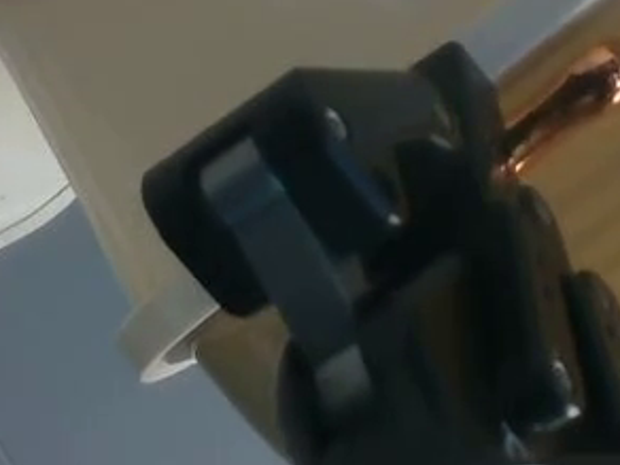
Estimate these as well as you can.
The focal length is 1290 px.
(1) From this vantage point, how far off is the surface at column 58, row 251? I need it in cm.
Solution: Approx. 134.6 centimeters
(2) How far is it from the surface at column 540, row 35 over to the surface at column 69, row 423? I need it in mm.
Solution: Approx. 1150 millimeters
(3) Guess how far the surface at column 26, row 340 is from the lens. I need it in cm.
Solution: Approx. 135.0 centimeters
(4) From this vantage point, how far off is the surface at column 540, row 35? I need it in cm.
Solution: Approx. 26.0 centimeters
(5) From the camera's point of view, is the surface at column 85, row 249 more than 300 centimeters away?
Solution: Nope
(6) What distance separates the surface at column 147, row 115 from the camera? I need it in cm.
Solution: Approx. 33.1 centimeters
